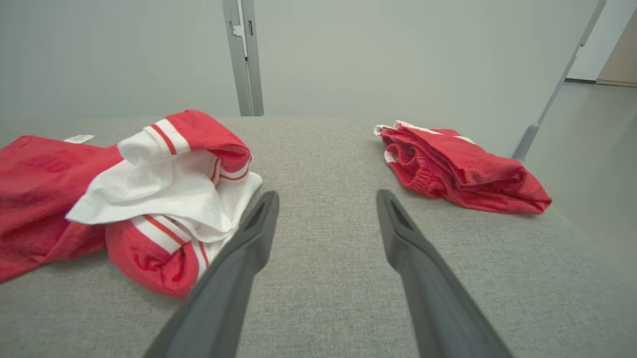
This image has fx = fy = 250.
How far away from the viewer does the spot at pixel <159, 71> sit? 645 mm
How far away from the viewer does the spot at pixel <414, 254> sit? 77 mm
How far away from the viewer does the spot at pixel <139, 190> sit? 169 mm
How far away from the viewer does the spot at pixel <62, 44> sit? 580 mm
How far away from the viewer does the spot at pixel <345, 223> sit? 236 mm
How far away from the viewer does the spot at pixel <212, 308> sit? 63 mm
